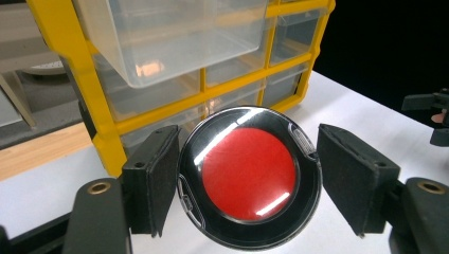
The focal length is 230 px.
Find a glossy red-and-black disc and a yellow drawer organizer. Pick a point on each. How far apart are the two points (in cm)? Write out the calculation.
Glossy red-and-black disc: at (249, 176), depth ≈ 8.4 cm
Yellow drawer organizer: at (212, 95), depth ≈ 32.0 cm
Difference across the image ≈ 6.7 cm
Depth difference = 32.0 − 8.4 = 23.6 cm
Straight-line distance = √(difference across the image² + depth difference²) = √(6.7² + 23.6²) = 24.5 cm
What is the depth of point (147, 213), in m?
0.067
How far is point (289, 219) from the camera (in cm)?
7.9
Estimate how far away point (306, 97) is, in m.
0.534
